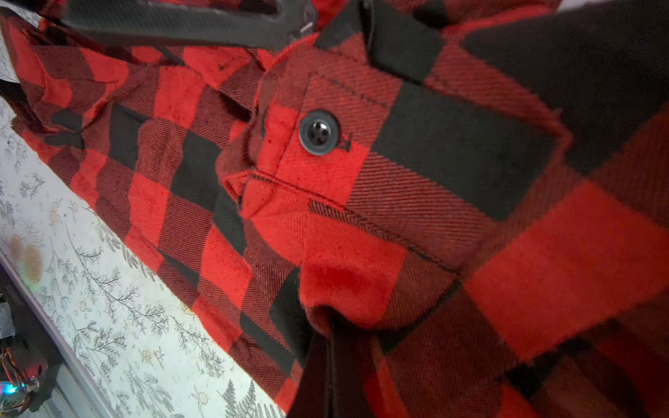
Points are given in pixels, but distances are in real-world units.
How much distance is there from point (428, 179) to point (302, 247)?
4.8 cm

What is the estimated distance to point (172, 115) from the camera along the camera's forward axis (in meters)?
0.144

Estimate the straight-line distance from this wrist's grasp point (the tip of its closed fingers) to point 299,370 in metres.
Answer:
0.039

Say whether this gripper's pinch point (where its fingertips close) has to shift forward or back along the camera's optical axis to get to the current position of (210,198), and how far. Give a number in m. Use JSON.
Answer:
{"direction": "forward", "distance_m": 0.042}

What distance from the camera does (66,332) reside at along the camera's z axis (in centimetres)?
23.7

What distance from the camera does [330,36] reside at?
0.067 metres

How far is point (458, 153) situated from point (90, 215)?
0.992ft

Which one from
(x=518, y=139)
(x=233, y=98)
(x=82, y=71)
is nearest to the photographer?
(x=518, y=139)

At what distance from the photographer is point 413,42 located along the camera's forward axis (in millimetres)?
65

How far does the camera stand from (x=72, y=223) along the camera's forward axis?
229mm

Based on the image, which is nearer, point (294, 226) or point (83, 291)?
point (294, 226)

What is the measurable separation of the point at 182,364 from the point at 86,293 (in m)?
0.131

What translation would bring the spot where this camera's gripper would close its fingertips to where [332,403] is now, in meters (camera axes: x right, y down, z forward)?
(0.002, -0.001, -0.033)

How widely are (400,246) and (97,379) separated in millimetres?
316

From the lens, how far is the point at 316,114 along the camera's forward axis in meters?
0.068

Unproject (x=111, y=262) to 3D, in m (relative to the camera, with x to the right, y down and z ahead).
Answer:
(-0.195, 0.049, 0.208)

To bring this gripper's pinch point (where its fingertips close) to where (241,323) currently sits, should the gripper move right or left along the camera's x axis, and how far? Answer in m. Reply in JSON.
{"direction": "left", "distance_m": 0.049}

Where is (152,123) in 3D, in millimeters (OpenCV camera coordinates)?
(-114, -48, 150)

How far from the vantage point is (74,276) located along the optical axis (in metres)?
0.230

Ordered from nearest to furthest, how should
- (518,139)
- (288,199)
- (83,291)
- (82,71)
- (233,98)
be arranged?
1. (518,139)
2. (288,199)
3. (233,98)
4. (82,71)
5. (83,291)

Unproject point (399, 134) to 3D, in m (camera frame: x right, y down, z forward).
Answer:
(0.019, -0.018, 0.065)

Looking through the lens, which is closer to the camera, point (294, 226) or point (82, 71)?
point (294, 226)

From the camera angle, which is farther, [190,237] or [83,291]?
[83,291]

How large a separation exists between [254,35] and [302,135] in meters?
0.037

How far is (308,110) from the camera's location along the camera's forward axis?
69 millimetres

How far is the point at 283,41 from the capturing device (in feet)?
0.263

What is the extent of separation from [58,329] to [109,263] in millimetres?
116
